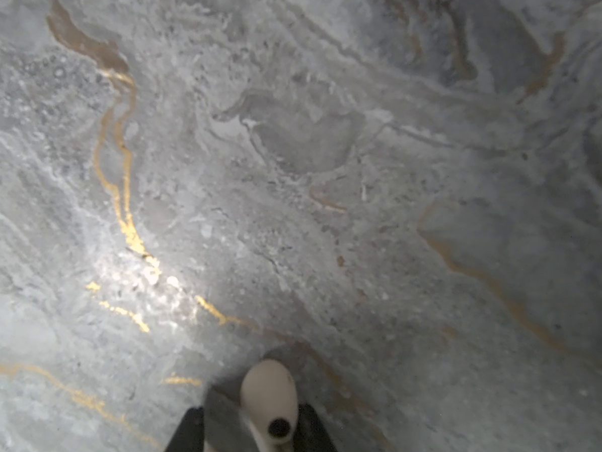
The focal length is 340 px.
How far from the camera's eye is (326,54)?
0.088 meters

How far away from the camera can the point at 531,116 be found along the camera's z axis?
3.63 inches

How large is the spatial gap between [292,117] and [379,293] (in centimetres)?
4.9

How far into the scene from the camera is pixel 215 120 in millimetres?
88

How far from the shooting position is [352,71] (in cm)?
8.9

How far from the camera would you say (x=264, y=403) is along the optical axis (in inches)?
3.47

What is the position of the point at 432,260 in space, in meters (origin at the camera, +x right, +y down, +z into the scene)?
(0.033, 0.008, 0.094)

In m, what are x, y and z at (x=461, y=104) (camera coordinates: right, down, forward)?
(0.038, -0.028, 0.091)

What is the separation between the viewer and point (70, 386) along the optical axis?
0.092 meters

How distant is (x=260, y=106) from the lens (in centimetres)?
8.8

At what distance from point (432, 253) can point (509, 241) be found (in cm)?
1.9

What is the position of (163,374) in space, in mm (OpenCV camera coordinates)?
(-41, 41, 94)

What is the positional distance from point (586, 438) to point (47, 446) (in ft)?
0.505

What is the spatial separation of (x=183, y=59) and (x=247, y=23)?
18mm

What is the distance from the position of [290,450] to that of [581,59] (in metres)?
0.116

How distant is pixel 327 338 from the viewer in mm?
95

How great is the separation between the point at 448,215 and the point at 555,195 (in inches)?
0.99

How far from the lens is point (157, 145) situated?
3.45 inches
